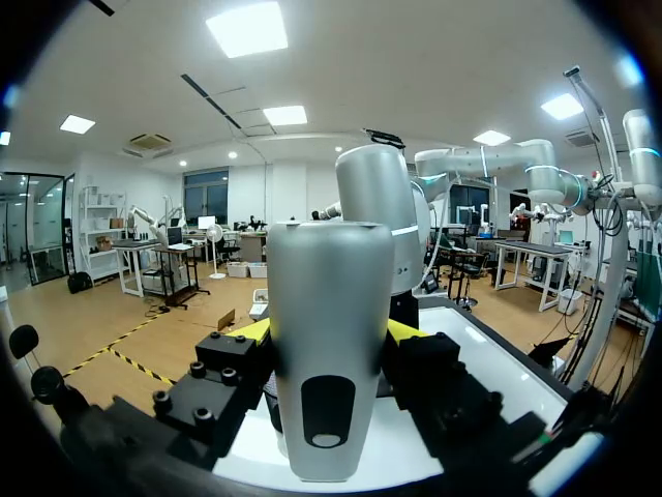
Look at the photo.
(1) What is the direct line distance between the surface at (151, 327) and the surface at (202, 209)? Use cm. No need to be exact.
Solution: about 429 cm
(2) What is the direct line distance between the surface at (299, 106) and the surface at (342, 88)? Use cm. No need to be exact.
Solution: about 69 cm
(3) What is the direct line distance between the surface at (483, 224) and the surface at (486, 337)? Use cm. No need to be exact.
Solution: about 449 cm
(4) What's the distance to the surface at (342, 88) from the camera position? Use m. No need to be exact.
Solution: about 2.16 m
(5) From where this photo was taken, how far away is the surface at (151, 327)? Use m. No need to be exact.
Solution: about 1.55 m
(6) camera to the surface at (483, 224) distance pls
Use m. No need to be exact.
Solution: about 3.84 m
